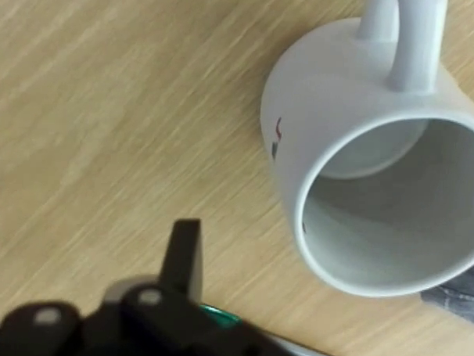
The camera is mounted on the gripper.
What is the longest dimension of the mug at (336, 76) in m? 0.131 meters.
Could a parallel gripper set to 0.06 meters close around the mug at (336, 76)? No.
